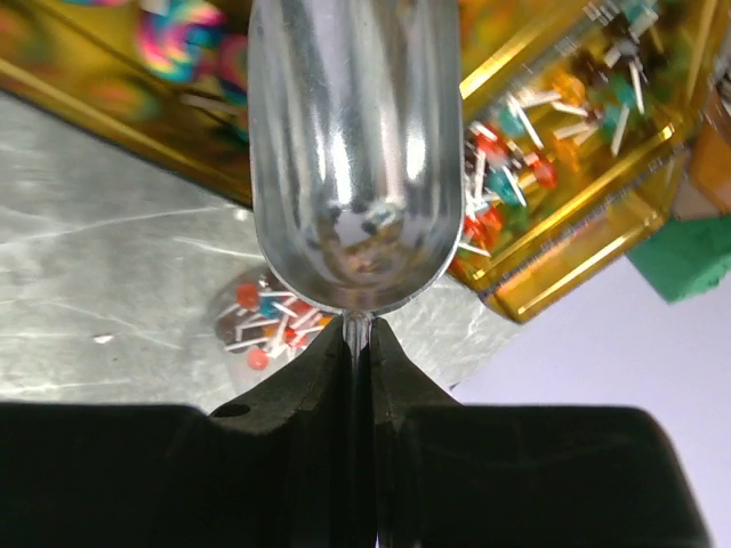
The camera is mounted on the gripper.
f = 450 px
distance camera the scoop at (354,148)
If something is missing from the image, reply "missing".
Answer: 12.1 cm
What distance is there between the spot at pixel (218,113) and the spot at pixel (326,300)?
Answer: 8.5 cm
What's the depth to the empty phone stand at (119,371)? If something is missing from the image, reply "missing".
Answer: missing
